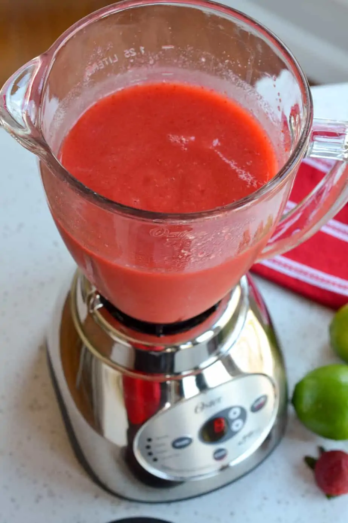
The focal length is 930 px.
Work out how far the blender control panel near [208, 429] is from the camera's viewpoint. 28.2in
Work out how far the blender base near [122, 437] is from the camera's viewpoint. 28.0in
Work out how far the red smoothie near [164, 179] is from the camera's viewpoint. 25.1in
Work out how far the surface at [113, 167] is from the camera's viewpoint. 25.2in
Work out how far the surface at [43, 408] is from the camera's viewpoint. 31.8in
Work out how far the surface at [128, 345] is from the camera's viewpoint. 27.4in
